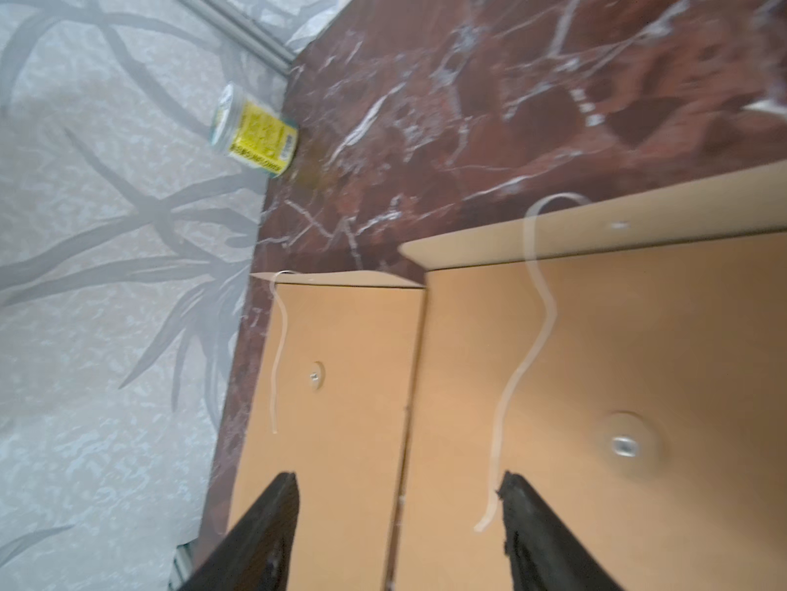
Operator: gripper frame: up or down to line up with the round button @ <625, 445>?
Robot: Down
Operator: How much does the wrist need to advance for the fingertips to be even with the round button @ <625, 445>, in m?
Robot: 0.036 m
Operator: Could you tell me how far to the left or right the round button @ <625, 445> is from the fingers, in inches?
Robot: Right by 3.7 in
